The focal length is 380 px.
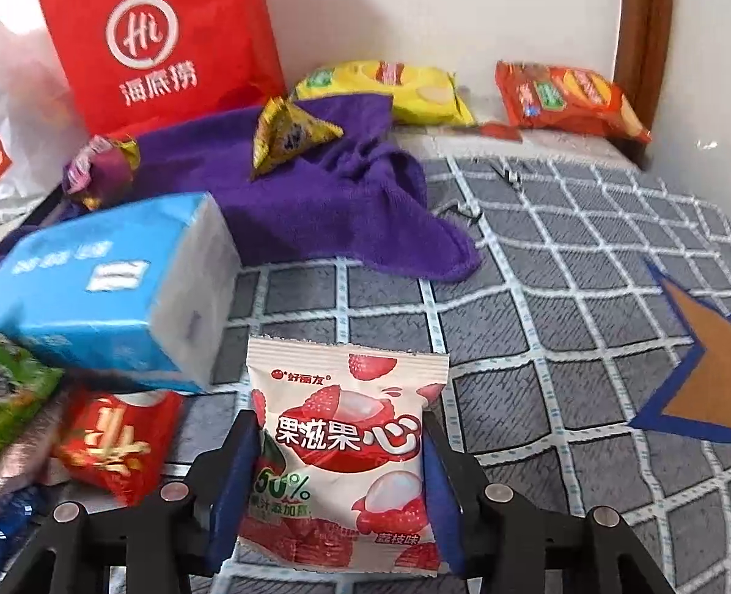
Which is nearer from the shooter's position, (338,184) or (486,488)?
(486,488)

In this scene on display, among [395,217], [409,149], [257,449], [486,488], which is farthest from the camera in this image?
[409,149]

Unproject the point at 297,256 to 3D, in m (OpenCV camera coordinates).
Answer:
(-0.037, -0.023, 0.207)

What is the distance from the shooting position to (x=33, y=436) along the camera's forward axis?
0.102 metres

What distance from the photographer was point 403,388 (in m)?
0.115

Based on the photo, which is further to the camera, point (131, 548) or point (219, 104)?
point (219, 104)

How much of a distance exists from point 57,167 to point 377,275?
439 millimetres

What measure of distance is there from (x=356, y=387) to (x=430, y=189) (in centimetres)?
17.5

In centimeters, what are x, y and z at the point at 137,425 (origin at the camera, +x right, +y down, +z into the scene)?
(-9.1, 5.1, 12.5)

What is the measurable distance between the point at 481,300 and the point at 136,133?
398 millimetres

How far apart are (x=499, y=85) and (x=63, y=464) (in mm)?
521

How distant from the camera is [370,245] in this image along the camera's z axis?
0.195m

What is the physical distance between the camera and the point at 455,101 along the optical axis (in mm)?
340

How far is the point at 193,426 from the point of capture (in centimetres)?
14.1

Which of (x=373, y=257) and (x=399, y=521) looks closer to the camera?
(x=399, y=521)

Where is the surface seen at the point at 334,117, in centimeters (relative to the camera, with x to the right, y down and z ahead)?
(-2.6, -16.6, 31.9)

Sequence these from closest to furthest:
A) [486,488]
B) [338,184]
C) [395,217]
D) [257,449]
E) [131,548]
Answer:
[131,548]
[486,488]
[257,449]
[395,217]
[338,184]

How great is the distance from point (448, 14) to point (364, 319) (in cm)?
41.0

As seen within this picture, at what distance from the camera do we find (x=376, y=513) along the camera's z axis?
0.297ft

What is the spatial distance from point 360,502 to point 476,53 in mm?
495

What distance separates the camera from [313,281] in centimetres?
19.7

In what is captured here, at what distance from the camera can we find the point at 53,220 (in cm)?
27.6

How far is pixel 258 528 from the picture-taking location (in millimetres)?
90
